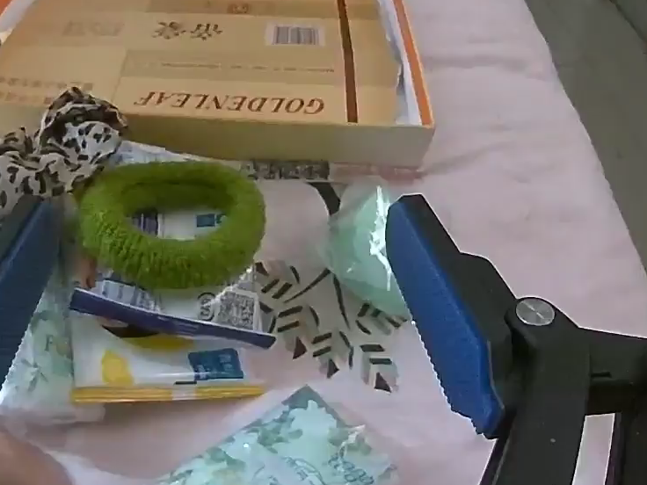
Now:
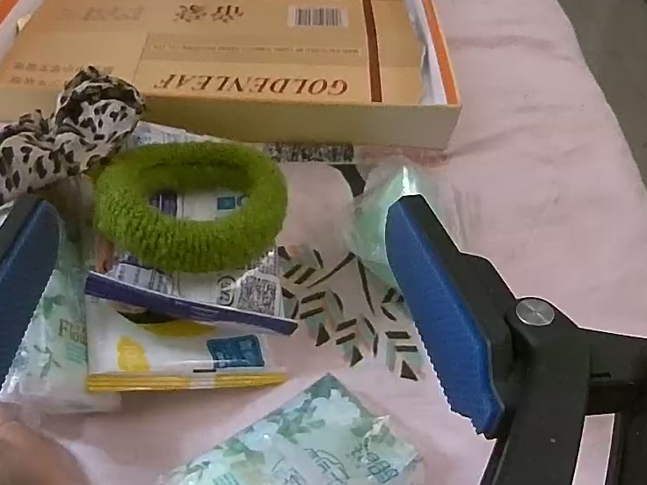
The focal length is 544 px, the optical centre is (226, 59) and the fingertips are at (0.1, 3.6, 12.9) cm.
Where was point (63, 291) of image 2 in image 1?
[49, 306]
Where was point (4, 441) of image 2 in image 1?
out of view
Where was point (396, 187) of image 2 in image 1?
[370, 205]
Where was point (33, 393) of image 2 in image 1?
[20, 405]
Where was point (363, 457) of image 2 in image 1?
[339, 465]
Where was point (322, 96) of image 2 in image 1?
[298, 115]
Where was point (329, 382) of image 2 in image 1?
[306, 394]
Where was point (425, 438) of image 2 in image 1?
[398, 448]
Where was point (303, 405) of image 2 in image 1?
[281, 416]
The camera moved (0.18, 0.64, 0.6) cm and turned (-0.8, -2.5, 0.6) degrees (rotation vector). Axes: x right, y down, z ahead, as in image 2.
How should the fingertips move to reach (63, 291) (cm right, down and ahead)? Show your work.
In image 1: (49, 306)
Lens distortion: too large to triangulate
Estimated depth ≈ 17.6 cm
Right of the camera ≈ -5.8 cm
Down from the camera ≈ 8.3 cm
Offset = (right, down, depth) − fingertips = (-5.8, 8.3, 17.6) − (0.1, 3.6, 12.9) = (-5.9, 4.7, 4.7) cm
If I closed now, would that point be between the fingertips? no
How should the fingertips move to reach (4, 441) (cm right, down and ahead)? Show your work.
In image 1: out of view, so can't triangulate
Estimated depth ≈ 15.4 cm
Right of the camera ≈ -8.3 cm
Down from the camera ≈ 14.4 cm
Offset = (right, down, depth) − fingertips = (-8.3, 14.4, 15.4) − (0.1, 3.6, 12.9) = (-8.4, 10.8, 2.5) cm
If I closed now, would that point be between the fingertips? no
